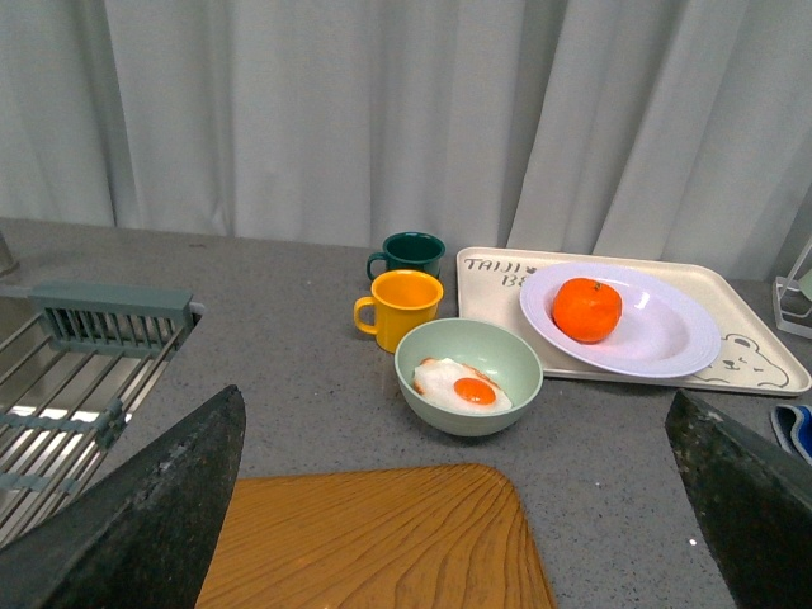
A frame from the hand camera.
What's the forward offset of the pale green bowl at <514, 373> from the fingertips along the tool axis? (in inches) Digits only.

12.5

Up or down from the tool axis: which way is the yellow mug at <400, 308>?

down

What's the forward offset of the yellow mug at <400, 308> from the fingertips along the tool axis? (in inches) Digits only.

14.7

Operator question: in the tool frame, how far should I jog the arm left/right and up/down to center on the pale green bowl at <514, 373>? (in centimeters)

9.6 right, 23.1 down

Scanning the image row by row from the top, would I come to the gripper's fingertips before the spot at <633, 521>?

yes

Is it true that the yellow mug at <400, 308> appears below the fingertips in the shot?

no

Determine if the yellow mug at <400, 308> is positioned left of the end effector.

yes

